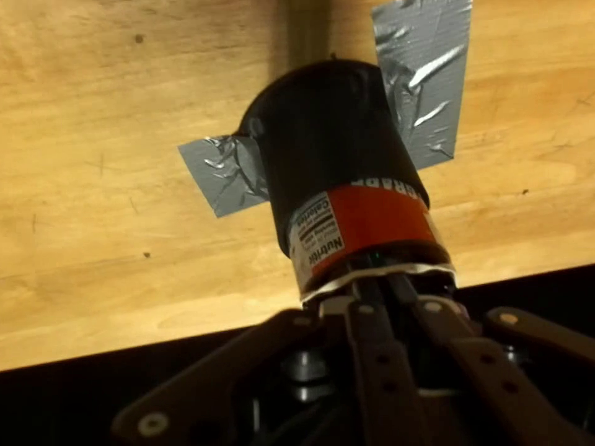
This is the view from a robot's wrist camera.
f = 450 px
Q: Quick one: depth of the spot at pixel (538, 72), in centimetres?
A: 26.7 cm
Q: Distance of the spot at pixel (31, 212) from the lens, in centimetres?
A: 27.9 cm
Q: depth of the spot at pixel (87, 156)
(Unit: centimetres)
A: 25.3 cm
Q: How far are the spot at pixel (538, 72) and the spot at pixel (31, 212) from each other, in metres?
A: 0.315 m
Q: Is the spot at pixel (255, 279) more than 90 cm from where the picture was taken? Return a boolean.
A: false
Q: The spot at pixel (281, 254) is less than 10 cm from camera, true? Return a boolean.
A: false
